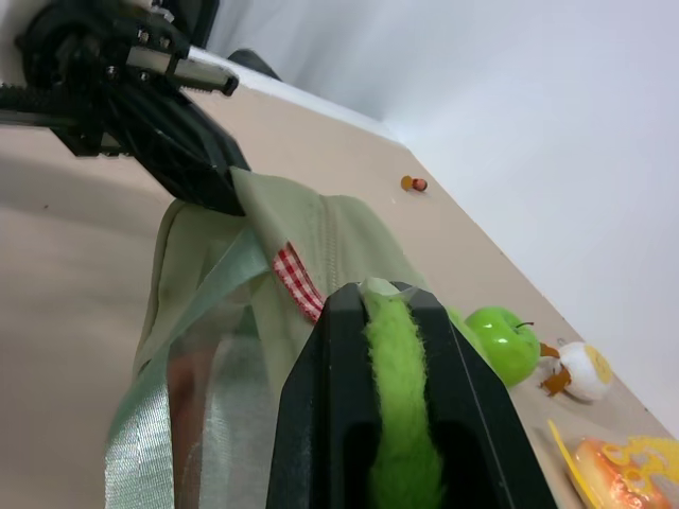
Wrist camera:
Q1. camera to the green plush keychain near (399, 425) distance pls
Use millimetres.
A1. approx. 58 millimetres

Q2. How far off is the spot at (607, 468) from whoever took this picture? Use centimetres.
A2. approx. 33.7 centimetres

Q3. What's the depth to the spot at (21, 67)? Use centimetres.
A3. approx. 15.0 centimetres

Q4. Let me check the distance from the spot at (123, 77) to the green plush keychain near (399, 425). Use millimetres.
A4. approx. 155 millimetres

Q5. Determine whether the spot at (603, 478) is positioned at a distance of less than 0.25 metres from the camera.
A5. nope

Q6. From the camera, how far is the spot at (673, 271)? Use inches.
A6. approx. 21.0 inches

